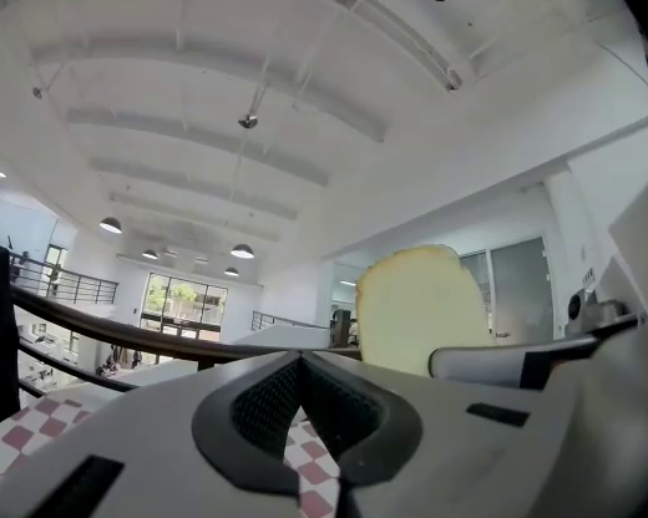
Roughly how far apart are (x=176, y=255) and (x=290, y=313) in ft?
13.611

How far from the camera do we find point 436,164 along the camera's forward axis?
153.1 cm

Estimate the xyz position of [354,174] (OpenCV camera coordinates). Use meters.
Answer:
(0.472, -1.251, 2.682)

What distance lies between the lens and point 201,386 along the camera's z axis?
54 mm

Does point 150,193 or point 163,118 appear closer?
point 163,118

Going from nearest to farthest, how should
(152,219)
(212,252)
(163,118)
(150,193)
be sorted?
(163,118) → (150,193) → (152,219) → (212,252)

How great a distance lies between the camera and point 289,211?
4210 mm

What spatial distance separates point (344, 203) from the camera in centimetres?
278.3

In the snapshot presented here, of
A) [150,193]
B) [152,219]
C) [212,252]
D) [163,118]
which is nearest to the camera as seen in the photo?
[163,118]

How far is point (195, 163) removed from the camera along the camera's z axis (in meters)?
2.774

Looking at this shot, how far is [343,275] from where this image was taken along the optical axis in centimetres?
395.4

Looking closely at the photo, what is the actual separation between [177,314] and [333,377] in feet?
21.553

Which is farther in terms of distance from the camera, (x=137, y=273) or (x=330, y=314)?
(x=137, y=273)

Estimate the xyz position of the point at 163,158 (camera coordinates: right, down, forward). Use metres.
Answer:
(-2.917, -1.925, 2.515)

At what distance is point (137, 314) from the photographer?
4.119 meters

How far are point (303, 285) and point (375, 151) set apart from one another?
8.708ft

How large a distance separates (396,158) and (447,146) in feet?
2.079

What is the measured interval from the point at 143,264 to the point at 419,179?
288.02 inches

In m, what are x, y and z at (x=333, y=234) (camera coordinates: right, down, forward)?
(0.147, -0.376, 2.893)

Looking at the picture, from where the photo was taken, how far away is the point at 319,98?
5.771 ft

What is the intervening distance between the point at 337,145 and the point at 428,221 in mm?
1727

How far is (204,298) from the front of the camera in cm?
501.9

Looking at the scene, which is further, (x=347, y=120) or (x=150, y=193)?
(x=150, y=193)
